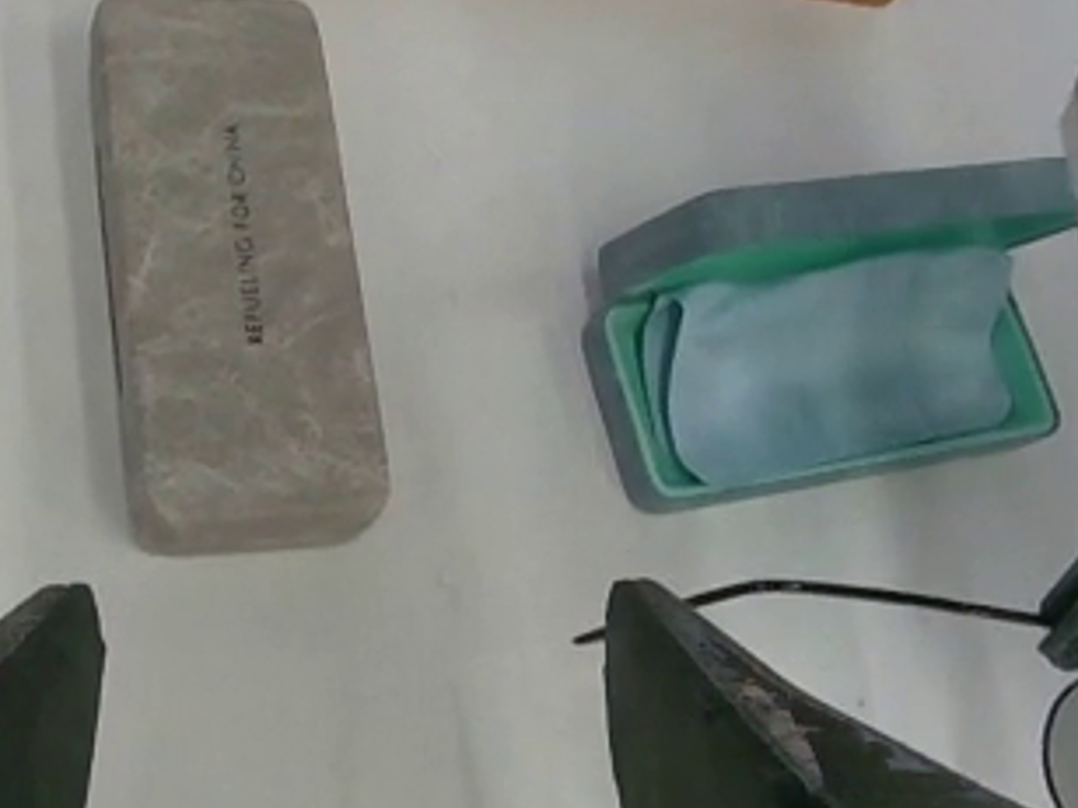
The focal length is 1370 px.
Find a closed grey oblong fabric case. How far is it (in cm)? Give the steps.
Location: (232, 264)
Opposite edges: (107, 279), (355, 256)
Size in pixels = √((355 − 107)² + (279 − 256)²) = 249 px
Actual size ≈ 6.8 cm
Distance = focal length × actual size ÷ size in pixels = 1370 × 6.8 ÷ 249 = 37.4 cm
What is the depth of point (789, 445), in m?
0.429
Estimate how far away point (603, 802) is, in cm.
38.5
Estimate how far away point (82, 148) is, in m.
0.405
